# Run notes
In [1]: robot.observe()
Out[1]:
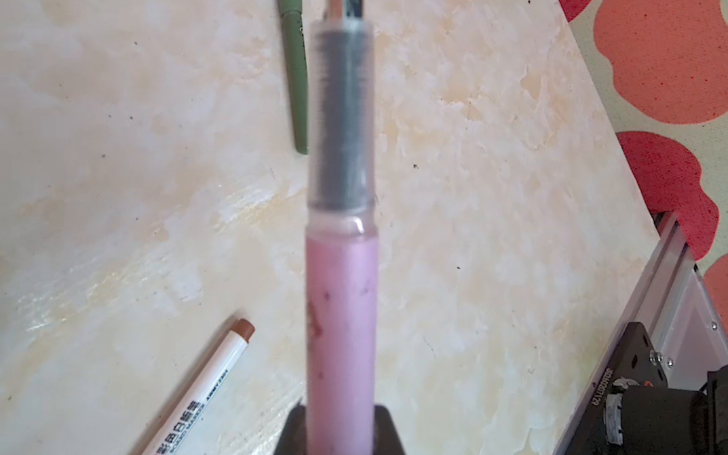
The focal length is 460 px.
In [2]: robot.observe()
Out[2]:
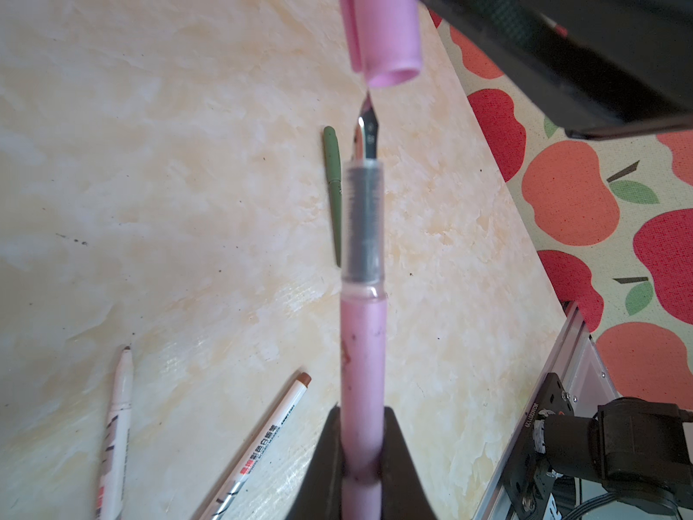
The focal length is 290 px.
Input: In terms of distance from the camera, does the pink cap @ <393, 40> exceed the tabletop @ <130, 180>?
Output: No.
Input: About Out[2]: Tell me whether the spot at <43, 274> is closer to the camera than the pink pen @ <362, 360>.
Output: No.
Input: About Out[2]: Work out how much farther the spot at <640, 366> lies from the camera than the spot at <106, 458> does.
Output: It's 0.369 m deeper.
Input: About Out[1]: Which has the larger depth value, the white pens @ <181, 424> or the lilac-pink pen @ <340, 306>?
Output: The white pens.
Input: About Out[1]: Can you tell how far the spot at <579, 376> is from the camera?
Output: Roughly 0.408 m.
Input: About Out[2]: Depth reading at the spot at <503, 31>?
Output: That's 0.067 m.
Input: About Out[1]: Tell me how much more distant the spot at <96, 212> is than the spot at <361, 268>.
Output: by 0.120 m
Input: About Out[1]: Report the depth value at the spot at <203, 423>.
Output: Roughly 0.210 m from the viewpoint.
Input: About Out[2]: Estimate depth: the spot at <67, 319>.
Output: Around 0.168 m.
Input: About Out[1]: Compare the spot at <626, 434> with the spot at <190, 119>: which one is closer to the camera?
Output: The spot at <190, 119> is nearer the lens.
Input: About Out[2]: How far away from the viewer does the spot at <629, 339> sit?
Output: I'd estimate 0.526 m.
